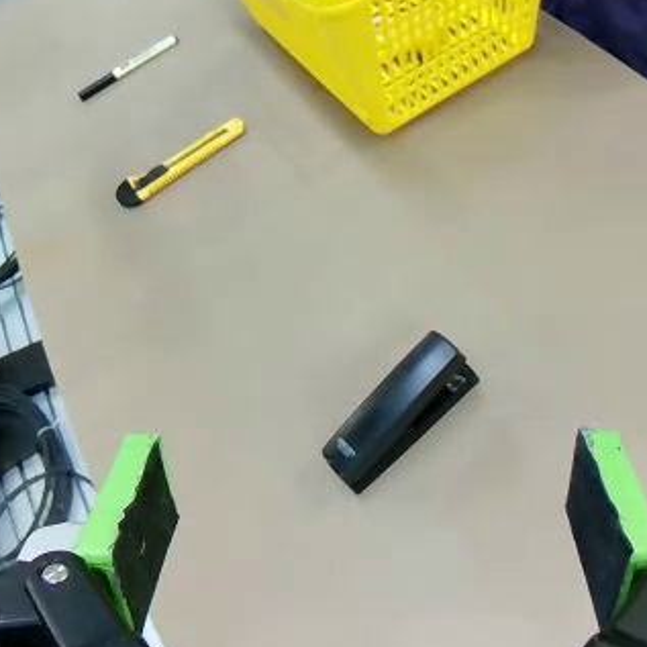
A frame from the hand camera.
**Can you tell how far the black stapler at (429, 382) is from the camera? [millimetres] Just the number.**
472

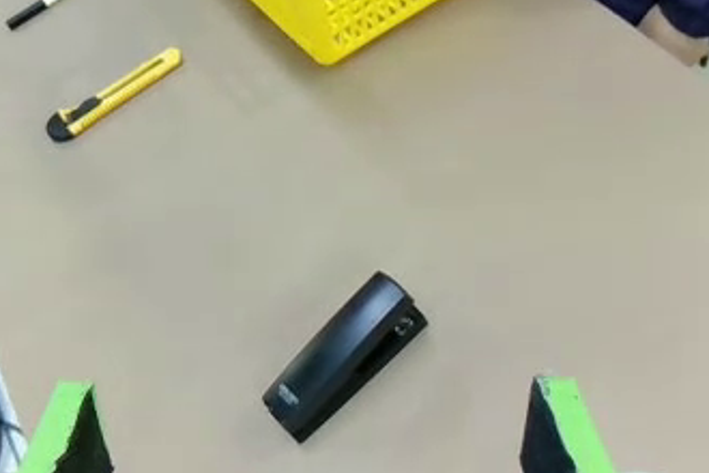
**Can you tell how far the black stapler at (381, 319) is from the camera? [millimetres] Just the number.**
473

